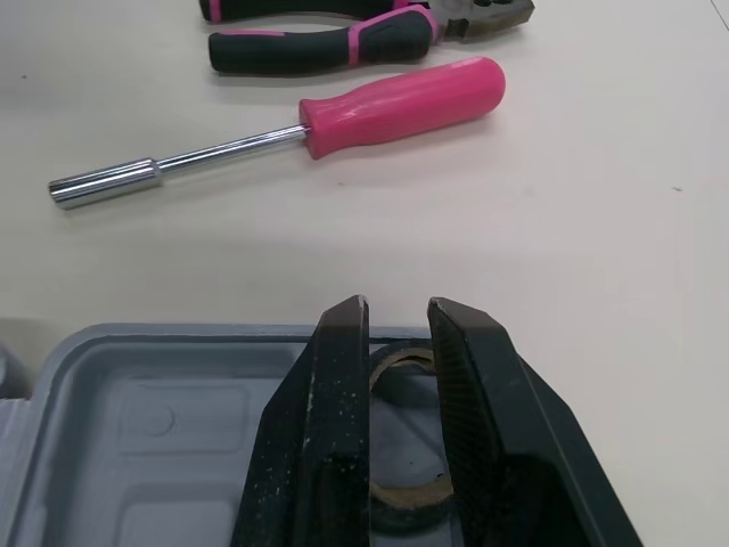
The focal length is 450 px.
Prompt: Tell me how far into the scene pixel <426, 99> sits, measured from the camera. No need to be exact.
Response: 17cm

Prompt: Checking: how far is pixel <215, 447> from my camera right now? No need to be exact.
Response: 12cm

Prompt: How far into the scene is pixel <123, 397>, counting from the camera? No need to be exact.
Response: 12cm

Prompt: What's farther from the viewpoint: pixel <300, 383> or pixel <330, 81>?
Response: Pixel <330, 81>

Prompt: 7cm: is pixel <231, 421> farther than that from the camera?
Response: Yes

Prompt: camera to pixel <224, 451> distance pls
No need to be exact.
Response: 12cm

